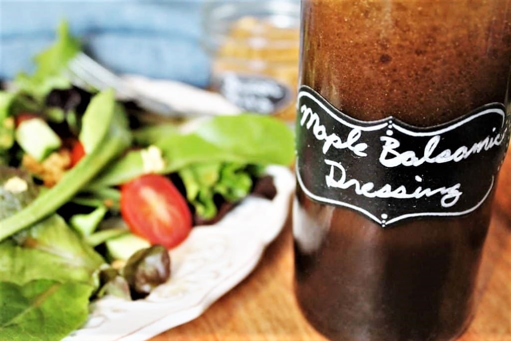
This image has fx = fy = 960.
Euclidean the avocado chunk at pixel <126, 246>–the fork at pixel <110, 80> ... 15 cm
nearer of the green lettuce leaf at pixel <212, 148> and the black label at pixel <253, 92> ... the green lettuce leaf
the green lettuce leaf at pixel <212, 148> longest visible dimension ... 9 cm
